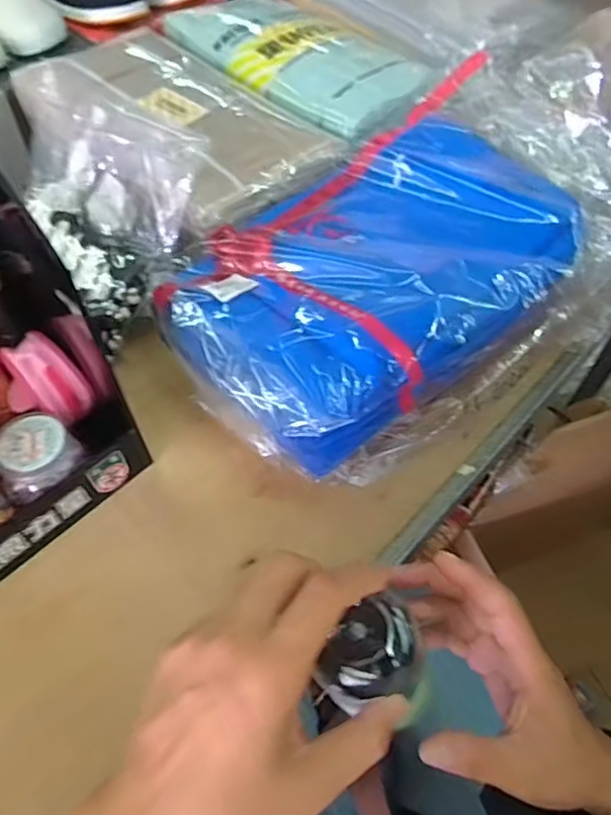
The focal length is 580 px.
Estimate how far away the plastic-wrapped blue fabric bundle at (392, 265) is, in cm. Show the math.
Edges: (208, 405), (541, 175)
Real size ≈ 34.0 cm
Size in pixels = √((541 - 208)² + (405 - 175)²) = 405 px
Distance from the camera = focal length · real size / size in pixels = 580 · 34.0 / 405 = 48.7 cm
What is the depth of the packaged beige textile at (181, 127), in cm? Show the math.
Edges: (11, 76), (347, 151)
Real size ≈ 35.3 cm
Size in pixels = √((347 - 11)² + (151 - 76)²) = 344 px
Distance from the camera = focal length · real size / size in pixels = 580 · 35.3 / 344 = 59.5 cm
